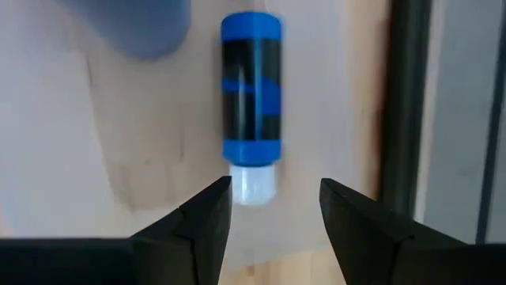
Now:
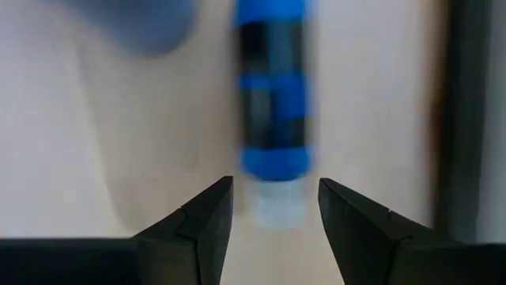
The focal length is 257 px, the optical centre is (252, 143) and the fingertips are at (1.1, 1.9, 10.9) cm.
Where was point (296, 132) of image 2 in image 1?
[273, 129]
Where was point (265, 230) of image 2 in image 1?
[246, 208]
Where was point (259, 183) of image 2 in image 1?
[241, 169]
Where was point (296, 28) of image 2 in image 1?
[275, 46]
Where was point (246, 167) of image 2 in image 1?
[228, 155]
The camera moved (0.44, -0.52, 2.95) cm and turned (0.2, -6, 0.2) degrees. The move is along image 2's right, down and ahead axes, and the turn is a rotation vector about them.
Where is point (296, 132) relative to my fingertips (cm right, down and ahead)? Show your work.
Same point in image 1: (273, 129)
Lens distortion: small
Without the rotation = (273, 129) rotated by (-0.2, 6, -0.2) degrees = (300, 130)
Disparity in x = 300 - 296 = 4 px, too small to triangulate
Depth ≈ 10.6 cm
Right of the camera = (x - centre x) · depth / focal length = (296 - 252) · 10.6 / 257 = 1.8 cm
Down from the camera = (y - centre y) · depth / focal length = (132 - 143) · 10.6 / 257 = -0.5 cm
Offset = (right, down, depth) - fingertips = (1.8, -0.5, 10.6) - (1.1, 1.9, 10.9) = (0.7, -2.4, -0.3) cm
Would closing now pinch that exact spot? no
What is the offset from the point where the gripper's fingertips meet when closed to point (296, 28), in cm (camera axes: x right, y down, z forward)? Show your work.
Same point in image 1: (275, 46)
Lens distortion: small
Without the rotation = (275, 46) rotated by (-0.2, 6, -0.2) degrees = (302, 45)
Disparity in y = 45 - 28 = 17 px
Pixels from centre = 45 - 143 = -98 px
Depth = (focal length · move down - pixels from centre · move ahead) / disparity = (257 · (-0.52) - (-98) · 2.95) / 17 = (-133.64 - (-289.1)) / 17 = 155.46 / 17 = 9.1 cm
Right of the camera = (x - centre x) · depth / focal length = (296 - 252) · 9.1 / 257 = 1.6 cm
Down from the camera = (y - centre y) · depth / focal length = (28 - 143) · 9.1 / 257 = -4.1 cm
Offset = (right, down, depth) - fingertips = (1.6, -4.1, 9.1) - (1.1, 1.9, 10.9) = (0.5, -6.0, -1.8) cm
Would closing now pinch that exact spot? no
